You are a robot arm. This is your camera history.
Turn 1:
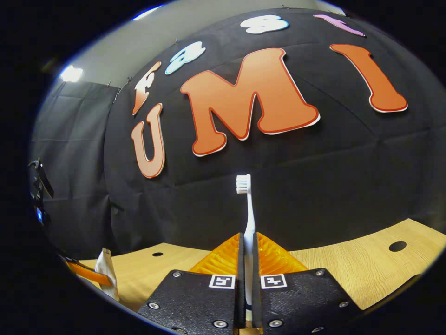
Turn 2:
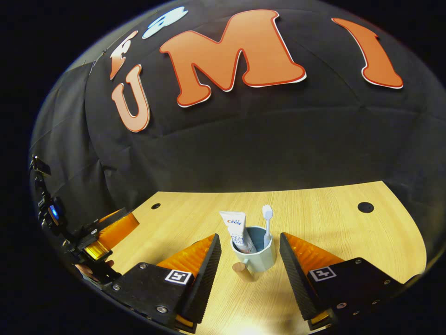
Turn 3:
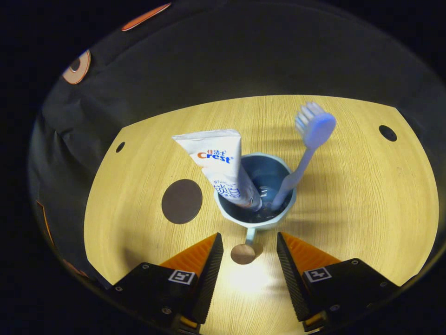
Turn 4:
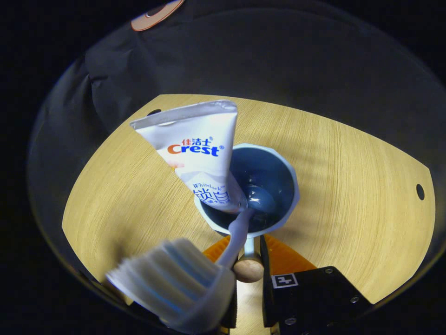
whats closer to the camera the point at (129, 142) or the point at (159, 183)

The point at (159, 183)

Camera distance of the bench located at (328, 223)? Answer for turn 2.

Roughly 0.28 metres

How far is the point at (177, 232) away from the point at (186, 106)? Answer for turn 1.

Roughly 0.56 metres

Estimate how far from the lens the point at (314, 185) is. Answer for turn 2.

Roughly 0.43 metres

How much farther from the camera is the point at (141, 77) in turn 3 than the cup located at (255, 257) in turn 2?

0.13 metres

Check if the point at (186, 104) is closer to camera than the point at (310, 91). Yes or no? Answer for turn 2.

No

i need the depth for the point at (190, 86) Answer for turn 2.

Roughly 0.38 metres

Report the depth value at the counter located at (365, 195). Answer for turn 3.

Roughly 0.16 metres

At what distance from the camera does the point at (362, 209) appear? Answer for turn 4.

Roughly 0.16 metres

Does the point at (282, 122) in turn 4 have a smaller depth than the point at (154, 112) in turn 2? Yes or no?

Yes

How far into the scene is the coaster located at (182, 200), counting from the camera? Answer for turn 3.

Roughly 0.29 metres

